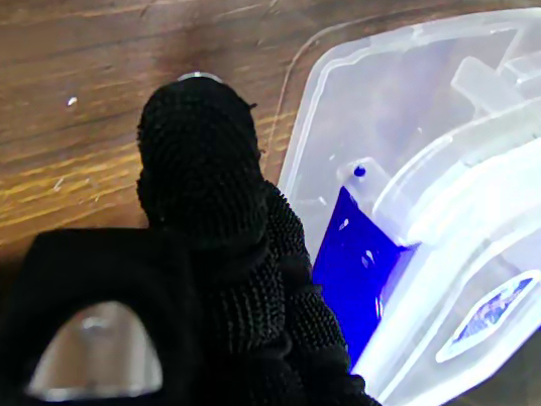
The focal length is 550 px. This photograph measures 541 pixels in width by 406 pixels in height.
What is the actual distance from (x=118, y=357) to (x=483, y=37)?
0.21m

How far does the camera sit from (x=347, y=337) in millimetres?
179

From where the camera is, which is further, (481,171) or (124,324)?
(481,171)

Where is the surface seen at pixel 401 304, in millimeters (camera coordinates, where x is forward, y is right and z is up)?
(162, 36, -28)

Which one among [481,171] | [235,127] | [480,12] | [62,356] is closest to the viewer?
[62,356]

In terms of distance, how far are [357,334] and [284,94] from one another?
0.260 ft

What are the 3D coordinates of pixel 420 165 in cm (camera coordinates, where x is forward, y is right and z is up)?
(14.3, 3.6, 1.0)

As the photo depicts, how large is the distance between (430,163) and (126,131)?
8.2cm

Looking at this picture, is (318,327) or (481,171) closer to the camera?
(318,327)

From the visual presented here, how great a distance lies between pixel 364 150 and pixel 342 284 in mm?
76

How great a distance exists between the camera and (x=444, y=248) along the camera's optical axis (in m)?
0.15

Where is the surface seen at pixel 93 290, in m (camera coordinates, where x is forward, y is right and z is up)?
(0.055, -0.018, -0.009)

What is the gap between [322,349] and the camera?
0.09 m

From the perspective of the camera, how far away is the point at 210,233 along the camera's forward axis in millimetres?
70

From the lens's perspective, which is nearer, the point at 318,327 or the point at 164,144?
the point at 164,144

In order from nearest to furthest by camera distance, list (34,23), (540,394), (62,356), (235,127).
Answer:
(62,356) < (235,127) < (34,23) < (540,394)

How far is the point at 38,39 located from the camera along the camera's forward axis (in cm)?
12.2

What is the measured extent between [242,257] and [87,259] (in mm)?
22

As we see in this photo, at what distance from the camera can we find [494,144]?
145mm

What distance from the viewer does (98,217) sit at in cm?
17.4

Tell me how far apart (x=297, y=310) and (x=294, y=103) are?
109 mm

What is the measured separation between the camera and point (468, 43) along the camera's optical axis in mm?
217

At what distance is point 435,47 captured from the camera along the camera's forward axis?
8.22 inches
